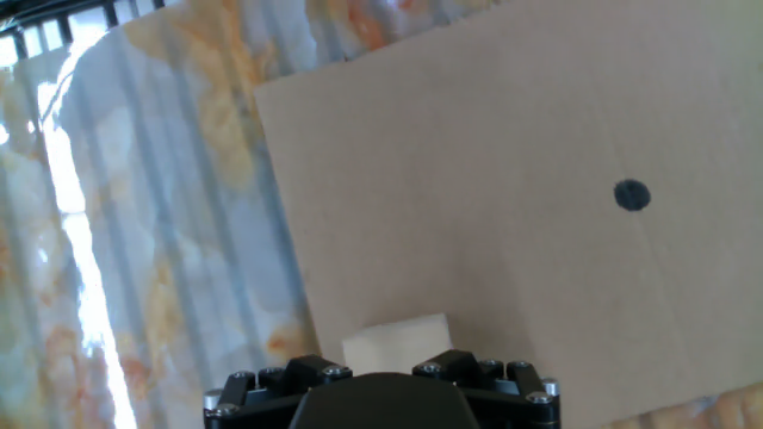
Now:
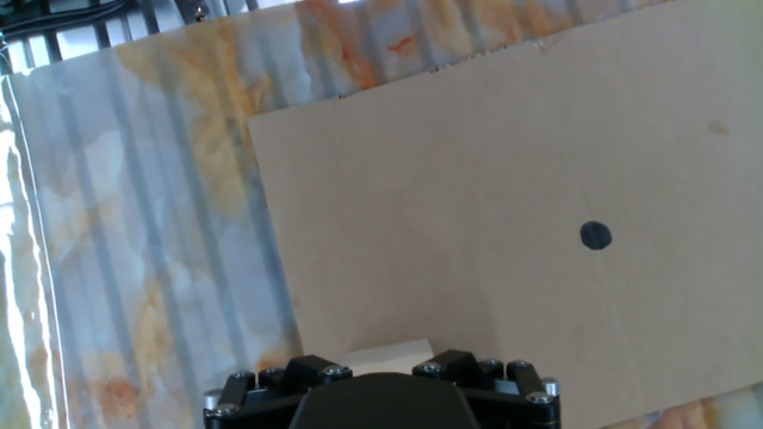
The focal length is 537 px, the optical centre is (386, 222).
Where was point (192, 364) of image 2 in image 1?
[203, 342]
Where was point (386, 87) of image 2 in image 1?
[395, 46]
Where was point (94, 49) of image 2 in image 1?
[103, 29]
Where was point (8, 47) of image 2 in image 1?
[24, 32]
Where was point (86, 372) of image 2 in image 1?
[98, 350]
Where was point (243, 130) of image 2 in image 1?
[250, 100]
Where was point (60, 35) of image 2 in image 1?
[71, 17]
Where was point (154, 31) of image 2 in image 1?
[159, 5]
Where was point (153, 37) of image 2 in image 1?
[158, 12]
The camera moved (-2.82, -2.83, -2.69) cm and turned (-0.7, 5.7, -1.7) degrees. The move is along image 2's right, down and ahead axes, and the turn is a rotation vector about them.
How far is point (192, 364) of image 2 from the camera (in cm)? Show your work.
Same point in image 1: (203, 342)
Lens distortion: small
With the camera's turn undone = (203, 342) rotated by (0.7, -5.7, 1.7) degrees = (138, 333)
Disparity in x = 138 − 192 = -54 px
Pixels from centre = 138 − 386 = -248 px
Depth = (focal length × move right − pixels from centre × move ahead) / disparity = (537 × (-2.82) − (-248) × (-2.69)) / (-54) = (-1514.34 − 667.12) / (-54) = -2181.46 / (-54) = 40.4 cm
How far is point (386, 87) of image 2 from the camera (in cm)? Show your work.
Same point in image 1: (395, 46)
Lens distortion: small
With the camera's turn undone = (395, 46) rotated by (0.7, -5.7, 1.7) degrees = (347, 38)
Disparity in y = 38 − 87 = -49 px
Pixels from centre = 38 − 222 = -184 px
Depth = (focal length × move down − pixels from centre × move ahead) / disparity = (537 × (-2.83) − (-184) × (-2.69)) / (-49) = (-1519.71 − 494.96) / (-49) = -2014.67 / (-49) = 41.1 cm
